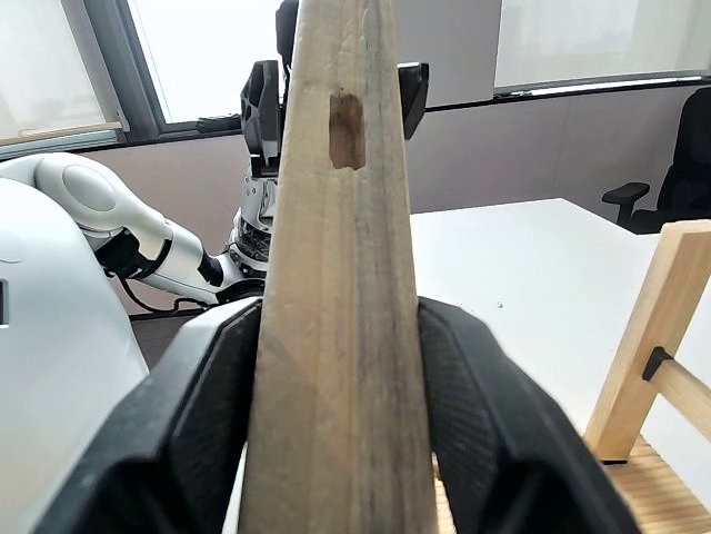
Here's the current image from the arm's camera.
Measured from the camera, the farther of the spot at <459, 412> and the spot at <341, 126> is the spot at <341, 126>.
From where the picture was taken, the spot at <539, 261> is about 0.633m away.
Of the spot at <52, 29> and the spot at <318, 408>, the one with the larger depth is the spot at <52, 29>.
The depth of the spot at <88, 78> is 1.158m.
